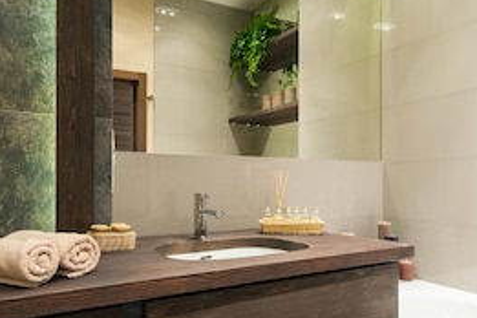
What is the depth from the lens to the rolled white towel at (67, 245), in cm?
88.0
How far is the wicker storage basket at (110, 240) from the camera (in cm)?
121.4
